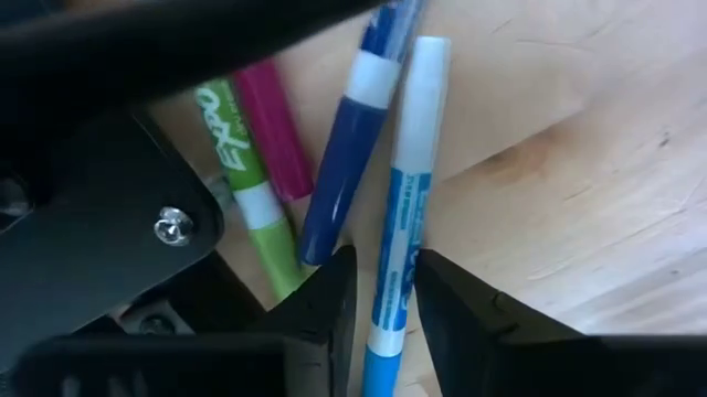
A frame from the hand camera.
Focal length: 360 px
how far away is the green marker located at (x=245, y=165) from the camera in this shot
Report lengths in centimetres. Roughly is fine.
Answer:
About 9 cm.
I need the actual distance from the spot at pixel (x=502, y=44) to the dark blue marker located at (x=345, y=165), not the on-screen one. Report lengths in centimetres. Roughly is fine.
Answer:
The distance is about 5 cm.
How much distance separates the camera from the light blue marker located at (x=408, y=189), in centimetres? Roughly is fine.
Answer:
About 9 cm.
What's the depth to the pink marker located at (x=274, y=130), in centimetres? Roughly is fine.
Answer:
Roughly 9 cm from the viewpoint.
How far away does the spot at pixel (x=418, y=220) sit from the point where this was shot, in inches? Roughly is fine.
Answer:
The camera is 4 in from the spot at pixel (x=418, y=220).
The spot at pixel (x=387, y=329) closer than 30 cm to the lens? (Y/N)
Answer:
Y
